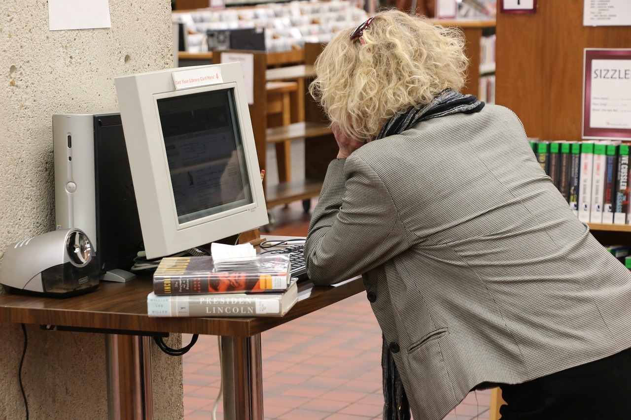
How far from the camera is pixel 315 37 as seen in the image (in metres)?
18.2

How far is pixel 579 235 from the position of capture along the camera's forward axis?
10.7 feet

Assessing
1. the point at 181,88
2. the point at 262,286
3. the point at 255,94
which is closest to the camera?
the point at 262,286

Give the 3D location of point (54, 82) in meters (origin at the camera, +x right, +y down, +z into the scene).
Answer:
(-0.61, -0.30, 3.75)

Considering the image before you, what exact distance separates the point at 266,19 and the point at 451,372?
614 inches

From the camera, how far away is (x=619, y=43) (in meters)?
5.76

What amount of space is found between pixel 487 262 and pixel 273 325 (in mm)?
434

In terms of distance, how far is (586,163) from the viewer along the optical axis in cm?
569

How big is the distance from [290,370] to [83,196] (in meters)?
3.65

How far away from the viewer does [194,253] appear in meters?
3.88

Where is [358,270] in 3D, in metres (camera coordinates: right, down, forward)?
(0.09, 0.12, 3.33)

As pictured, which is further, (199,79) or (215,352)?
(215,352)

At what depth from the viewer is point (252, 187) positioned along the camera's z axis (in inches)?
157

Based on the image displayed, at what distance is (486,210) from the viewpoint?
314cm

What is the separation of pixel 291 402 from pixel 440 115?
324 cm

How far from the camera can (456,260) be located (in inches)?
124

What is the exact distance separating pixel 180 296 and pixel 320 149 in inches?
420

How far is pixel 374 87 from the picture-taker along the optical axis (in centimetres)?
336

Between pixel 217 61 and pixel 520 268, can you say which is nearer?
pixel 520 268

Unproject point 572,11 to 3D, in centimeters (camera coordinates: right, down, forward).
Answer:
(94, -73, 590)

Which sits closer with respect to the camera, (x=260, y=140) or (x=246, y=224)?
(x=246, y=224)

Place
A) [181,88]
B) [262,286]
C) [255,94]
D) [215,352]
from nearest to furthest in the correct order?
[262,286], [181,88], [215,352], [255,94]

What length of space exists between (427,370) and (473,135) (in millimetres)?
506
